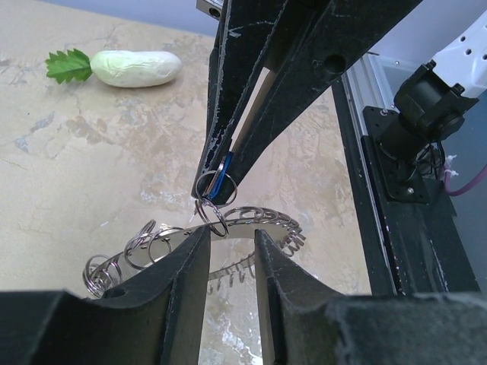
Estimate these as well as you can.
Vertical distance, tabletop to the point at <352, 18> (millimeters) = 294
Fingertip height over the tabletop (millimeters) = 197
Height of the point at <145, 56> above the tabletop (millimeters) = 49
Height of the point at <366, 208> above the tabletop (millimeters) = 0
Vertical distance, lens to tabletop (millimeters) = 333
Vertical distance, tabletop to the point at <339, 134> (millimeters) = 0
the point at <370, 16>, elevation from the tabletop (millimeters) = 296
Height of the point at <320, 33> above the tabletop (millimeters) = 288
